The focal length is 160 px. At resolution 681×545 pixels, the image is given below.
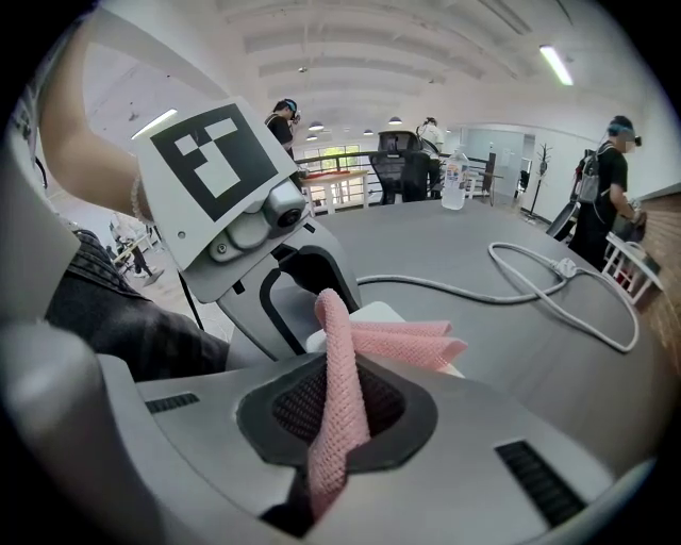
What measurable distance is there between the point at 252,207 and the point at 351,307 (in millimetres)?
122

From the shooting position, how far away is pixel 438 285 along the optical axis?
0.192 m

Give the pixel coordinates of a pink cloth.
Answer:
(338, 373)

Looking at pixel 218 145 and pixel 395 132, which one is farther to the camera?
pixel 395 132

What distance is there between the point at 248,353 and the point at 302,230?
14.4 centimetres

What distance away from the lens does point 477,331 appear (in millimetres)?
136

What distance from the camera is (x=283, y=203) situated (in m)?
0.090

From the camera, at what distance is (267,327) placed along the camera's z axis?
0.100 m

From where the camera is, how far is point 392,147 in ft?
3.324

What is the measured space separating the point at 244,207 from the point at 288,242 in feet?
0.169

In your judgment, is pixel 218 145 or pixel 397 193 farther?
pixel 397 193

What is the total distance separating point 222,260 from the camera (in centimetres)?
8.1

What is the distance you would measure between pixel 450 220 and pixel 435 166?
1.738 meters

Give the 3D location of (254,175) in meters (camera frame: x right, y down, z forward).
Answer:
(-0.051, -0.055, 0.077)

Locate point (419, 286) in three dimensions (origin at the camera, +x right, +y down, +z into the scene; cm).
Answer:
(10.4, 2.4, 20.2)

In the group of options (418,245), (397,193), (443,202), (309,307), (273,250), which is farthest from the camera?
(397,193)

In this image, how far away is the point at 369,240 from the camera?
1.059 feet

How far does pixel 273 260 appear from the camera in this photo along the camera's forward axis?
112 millimetres
